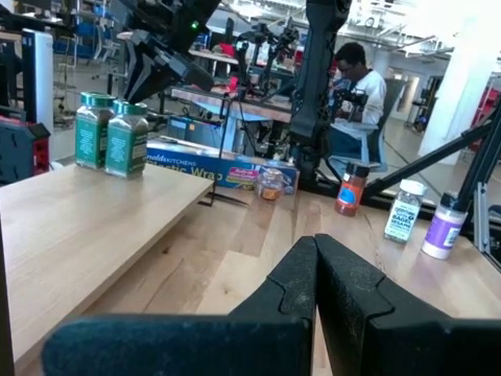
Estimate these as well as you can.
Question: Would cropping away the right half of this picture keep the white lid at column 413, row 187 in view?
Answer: no

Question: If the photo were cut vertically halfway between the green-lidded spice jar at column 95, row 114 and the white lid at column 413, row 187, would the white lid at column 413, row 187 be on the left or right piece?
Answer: right

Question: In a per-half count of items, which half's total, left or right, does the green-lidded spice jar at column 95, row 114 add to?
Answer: left

